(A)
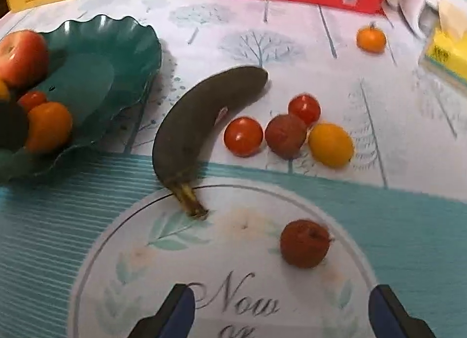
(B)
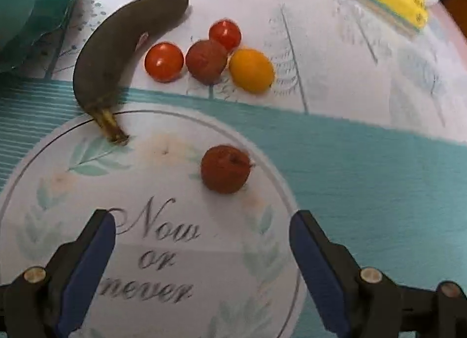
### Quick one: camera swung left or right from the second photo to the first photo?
left

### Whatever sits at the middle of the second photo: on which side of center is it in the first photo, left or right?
right

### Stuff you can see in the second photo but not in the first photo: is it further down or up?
down

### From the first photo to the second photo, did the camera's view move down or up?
down

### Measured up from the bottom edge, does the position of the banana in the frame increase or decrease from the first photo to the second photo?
increase

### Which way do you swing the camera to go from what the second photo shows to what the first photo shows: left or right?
left

